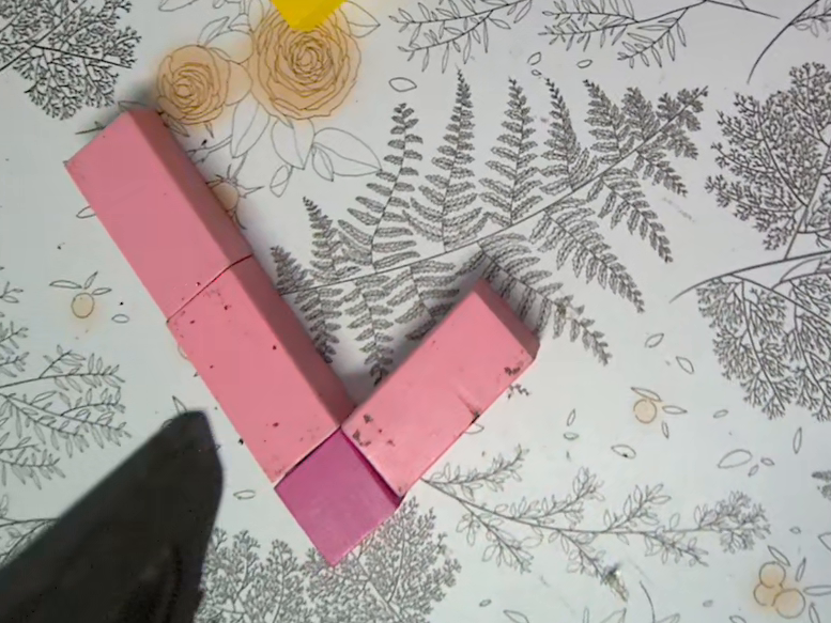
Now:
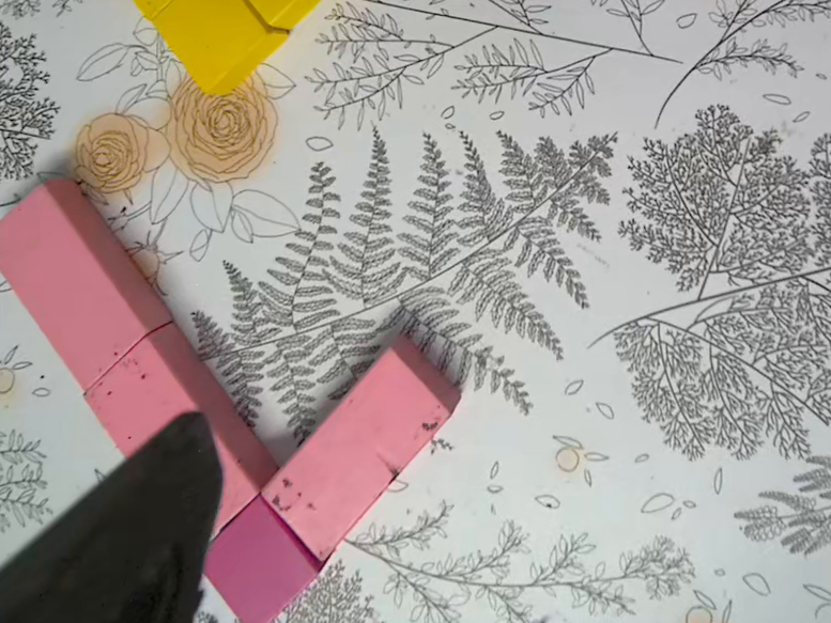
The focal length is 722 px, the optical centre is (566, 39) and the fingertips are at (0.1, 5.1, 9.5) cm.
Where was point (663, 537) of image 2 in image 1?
[739, 493]
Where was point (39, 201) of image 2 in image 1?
[121, 130]
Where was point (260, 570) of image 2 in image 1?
[338, 501]
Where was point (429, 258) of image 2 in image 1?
[511, 204]
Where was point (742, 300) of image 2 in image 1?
[830, 262]
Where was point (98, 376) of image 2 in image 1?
[181, 305]
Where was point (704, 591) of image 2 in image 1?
[778, 547]
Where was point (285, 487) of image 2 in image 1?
[365, 423]
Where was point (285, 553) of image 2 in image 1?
[363, 486]
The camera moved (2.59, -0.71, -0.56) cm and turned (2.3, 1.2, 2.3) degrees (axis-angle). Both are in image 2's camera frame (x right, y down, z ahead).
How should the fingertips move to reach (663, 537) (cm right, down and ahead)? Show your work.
In image 1: (739, 493)
Lens distortion: small
With the camera's turn undone = (739, 493) rotated by (-2.3, -1.2, -2.3) degrees = (746, 525)
Parallax in x = 746 − 663 = 83 px
Pixels from centre = 746 − 566 = 180 px
Depth = (focal length × move right − pixels from centre × move ahead) ÷ parallax = (722 × 2.59 − 180 × (-0.56)) ÷ 83 = (1869.98 − (-100.8)) ÷ 83 = 1970.78 ÷ 83 = 23.7 cm
Right of the camera ≈ 3.2 cm
Down from the camera ≈ 15.3 cm
From the fingertips = (right, down, depth) − fingertips = (3.2, 15.3, 23.7) − (0.1, 5.1, 9.5) = (3.1, 10.2, 14.2) cm
Between the fingers? no
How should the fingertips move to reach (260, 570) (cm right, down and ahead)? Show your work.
In image 1: (338, 501)
Lens distortion: small
With the camera's turn undone = (338, 501) rotated by (-2.3, -1.2, -2.3) degrees = (335, 556)
Parallax in x = 335 − 260 = 75 px
Pixels from centre = 335 − 566 = -231 px
Depth = (focal length × move right − pixels from centre × move ahead) ÷ parallax = (722 × 2.59 − (-231) × (-0.56)) ÷ 75 = (1869.98 − 129.36) ÷ 75 = 1740.62 ÷ 75 = 23.2 cm
Right of the camera ≈ -9.9 cm
Down from the camera ≈ 16.0 cm
From the fingertips = (right, down, depth) − fingertips = (-9.9, 16.0, 23.2) − (0.1, 5.1, 9.5) = (-10.0, 10.9, 13.7) cm
Between the fingers? no
